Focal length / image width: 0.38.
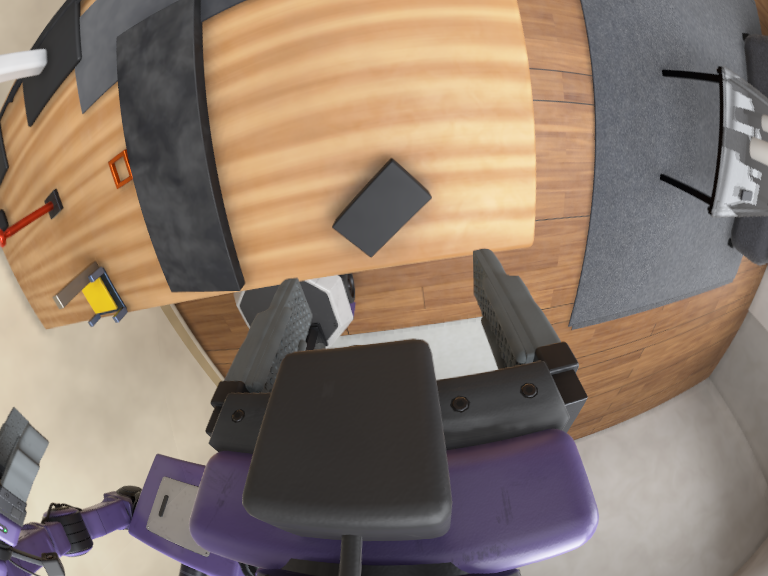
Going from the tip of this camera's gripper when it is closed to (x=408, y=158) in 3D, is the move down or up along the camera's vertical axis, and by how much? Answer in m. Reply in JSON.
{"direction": "up", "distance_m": 0.154}

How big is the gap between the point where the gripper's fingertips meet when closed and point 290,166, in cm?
25.6

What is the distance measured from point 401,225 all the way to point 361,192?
62 mm

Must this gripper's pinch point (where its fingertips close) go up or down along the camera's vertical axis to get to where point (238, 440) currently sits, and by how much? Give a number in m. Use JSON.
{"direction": "down", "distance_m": 0.042}

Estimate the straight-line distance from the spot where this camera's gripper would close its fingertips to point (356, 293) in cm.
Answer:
120.6

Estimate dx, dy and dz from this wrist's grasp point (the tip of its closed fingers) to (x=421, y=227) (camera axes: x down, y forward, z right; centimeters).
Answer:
(-7.8, 21.7, 4.8)

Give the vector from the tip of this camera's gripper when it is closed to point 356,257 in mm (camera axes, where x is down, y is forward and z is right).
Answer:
(-41, 243, -40)

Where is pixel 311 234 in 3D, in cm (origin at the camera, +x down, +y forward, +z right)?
(-7.3, 38.2, -9.8)

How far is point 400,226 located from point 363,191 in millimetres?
62

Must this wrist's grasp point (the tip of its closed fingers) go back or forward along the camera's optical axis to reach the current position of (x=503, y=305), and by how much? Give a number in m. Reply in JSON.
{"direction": "back", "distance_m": 0.053}

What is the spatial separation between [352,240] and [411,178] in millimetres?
105

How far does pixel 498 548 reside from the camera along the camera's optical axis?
3.4cm

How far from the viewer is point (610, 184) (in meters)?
0.993

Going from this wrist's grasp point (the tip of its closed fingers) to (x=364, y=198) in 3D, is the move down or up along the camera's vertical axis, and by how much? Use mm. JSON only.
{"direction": "up", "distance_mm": 102}

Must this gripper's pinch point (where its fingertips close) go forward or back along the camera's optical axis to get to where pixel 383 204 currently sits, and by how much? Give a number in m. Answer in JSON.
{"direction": "forward", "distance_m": 0.172}

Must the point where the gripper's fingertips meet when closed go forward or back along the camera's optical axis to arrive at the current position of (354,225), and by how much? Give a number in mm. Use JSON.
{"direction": "forward", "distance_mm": 187}

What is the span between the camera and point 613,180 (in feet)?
3.218

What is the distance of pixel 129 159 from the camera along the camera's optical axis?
279 millimetres

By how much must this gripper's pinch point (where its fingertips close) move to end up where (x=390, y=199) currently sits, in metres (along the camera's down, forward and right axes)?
(-0.101, 0.169, 0.006)

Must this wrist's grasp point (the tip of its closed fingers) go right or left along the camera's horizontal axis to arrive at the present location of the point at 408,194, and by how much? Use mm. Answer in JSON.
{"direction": "right", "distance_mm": 27}
